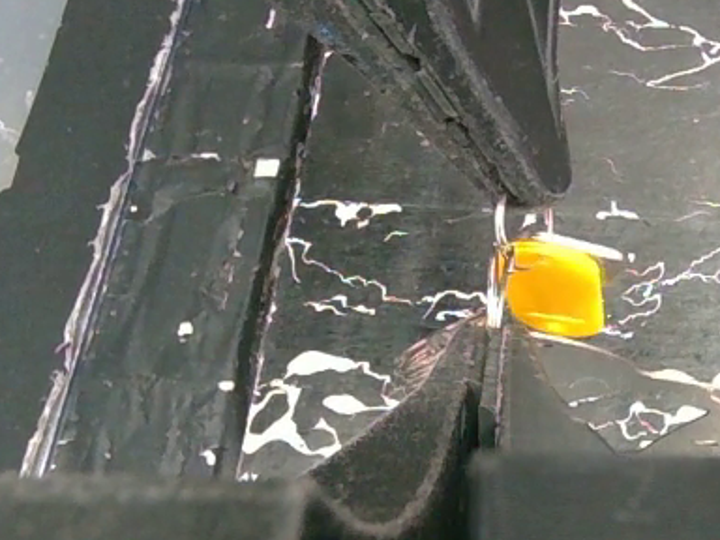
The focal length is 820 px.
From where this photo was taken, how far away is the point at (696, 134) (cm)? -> Maybe 31.4 cm.
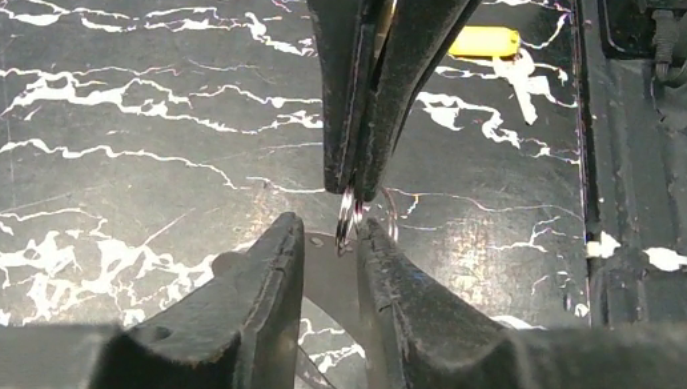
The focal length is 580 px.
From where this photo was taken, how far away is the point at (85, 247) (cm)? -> Maybe 29.5 cm.
